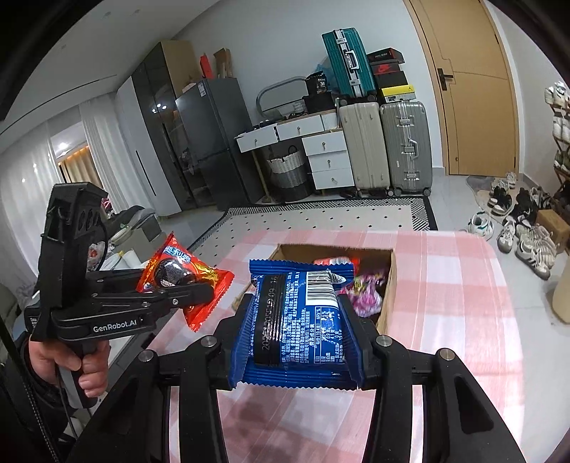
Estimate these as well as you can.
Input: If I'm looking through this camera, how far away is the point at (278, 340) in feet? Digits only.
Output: 0.3
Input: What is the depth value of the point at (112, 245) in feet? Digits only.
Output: 3.9
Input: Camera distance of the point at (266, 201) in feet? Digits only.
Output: 8.6
